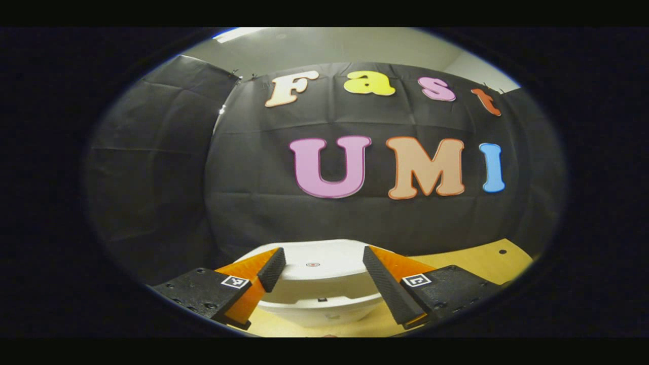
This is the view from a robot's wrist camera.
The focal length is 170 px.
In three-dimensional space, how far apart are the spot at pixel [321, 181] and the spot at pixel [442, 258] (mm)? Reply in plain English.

The straight-line distance between the spot at pixel [321, 181] and the spot at pixel [442, 258] is 664 mm.

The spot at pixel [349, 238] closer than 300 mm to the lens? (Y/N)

N

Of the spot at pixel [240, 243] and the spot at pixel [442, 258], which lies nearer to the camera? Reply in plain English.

From the camera's viewpoint, the closer of the spot at pixel [240, 243] and the spot at pixel [442, 258] is the spot at pixel [442, 258].

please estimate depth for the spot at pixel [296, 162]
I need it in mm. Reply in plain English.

In camera coordinates, the spot at pixel [296, 162] has a depth of 630 mm.

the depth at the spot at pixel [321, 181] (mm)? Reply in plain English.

The depth of the spot at pixel [321, 181] is 616 mm.

